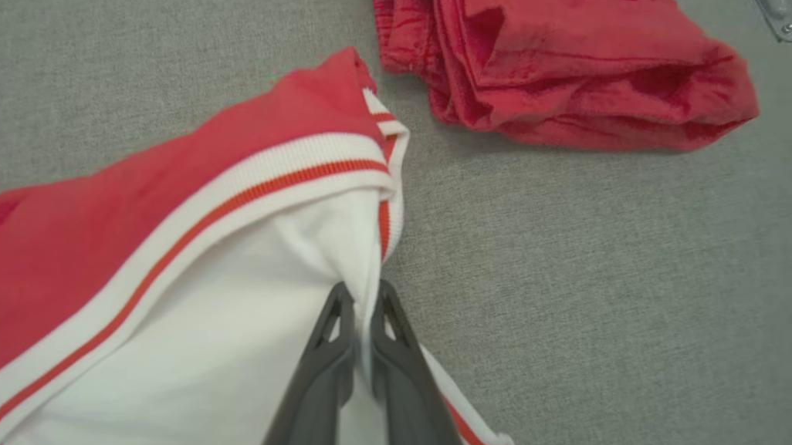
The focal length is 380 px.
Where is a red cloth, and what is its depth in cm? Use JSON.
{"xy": [579, 66], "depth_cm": 13.3}
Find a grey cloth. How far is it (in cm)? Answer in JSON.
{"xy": [616, 280], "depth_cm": 17.3}
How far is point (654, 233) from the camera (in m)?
0.178
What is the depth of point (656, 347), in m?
0.168
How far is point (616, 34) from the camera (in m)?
0.128
